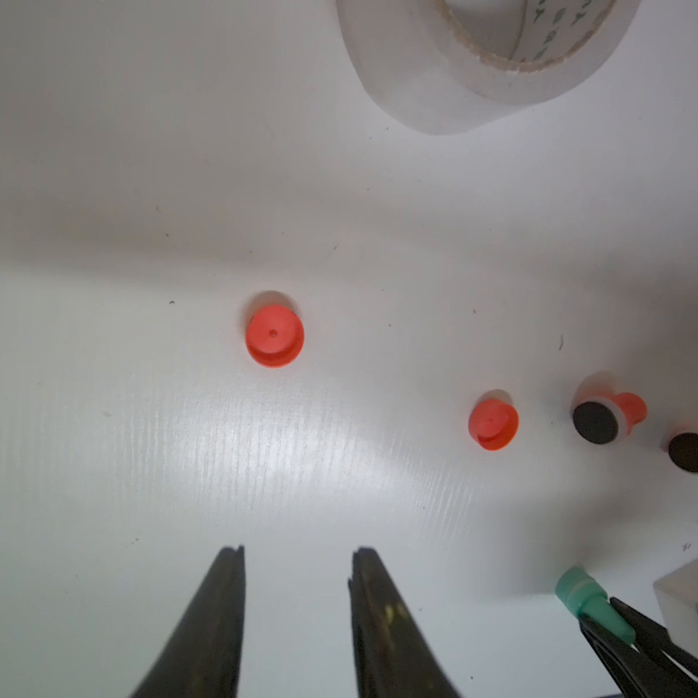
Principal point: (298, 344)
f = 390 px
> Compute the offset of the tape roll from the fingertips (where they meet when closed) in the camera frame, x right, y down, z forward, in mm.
51, -135, 28
